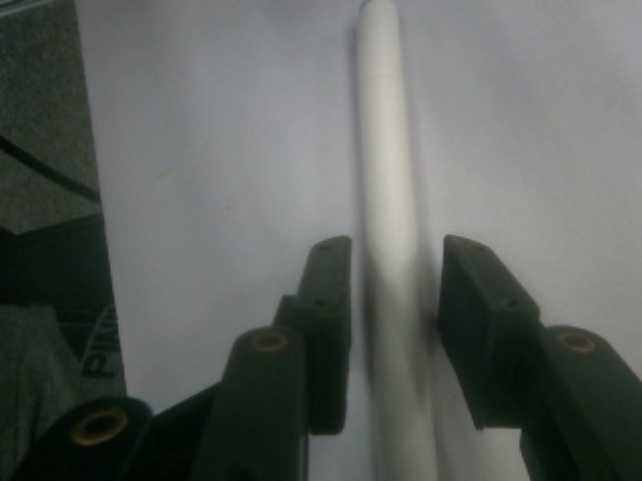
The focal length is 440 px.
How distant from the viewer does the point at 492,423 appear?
7.2 cm

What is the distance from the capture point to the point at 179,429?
0.063m

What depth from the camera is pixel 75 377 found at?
0.662 ft

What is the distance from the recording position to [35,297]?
23.8 cm

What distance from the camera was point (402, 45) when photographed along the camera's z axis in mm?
132

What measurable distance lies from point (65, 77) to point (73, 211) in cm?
32.1

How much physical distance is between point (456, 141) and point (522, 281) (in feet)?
0.141

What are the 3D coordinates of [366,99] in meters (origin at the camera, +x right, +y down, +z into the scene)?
(0.013, -0.040, 0.122)

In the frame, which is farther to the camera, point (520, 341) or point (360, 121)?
point (360, 121)

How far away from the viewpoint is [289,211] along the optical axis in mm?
121

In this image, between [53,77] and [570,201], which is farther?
[53,77]

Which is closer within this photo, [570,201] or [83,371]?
[570,201]

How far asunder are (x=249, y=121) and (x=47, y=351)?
0.517 ft

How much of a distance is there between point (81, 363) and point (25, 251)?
0.362 feet

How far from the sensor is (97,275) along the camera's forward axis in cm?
24.0

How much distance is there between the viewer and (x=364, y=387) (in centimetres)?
10.7

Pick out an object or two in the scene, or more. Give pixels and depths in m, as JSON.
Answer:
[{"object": "slim white pen", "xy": [388, 201], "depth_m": 0.113}]

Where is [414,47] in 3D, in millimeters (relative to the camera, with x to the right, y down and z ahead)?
(29, -59, 131)
